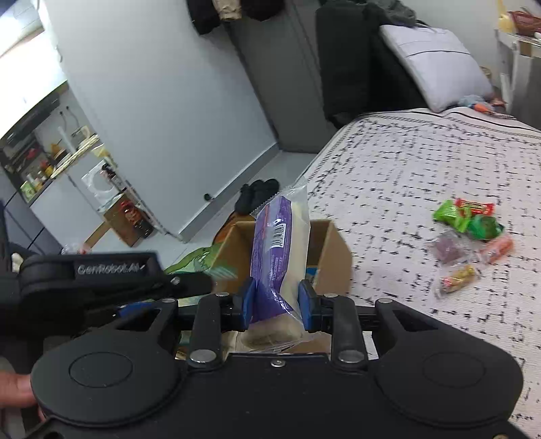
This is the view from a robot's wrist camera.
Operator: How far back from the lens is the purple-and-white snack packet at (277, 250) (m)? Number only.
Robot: 0.140
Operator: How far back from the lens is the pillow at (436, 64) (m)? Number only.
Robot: 0.472
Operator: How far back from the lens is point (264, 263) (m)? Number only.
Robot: 0.139
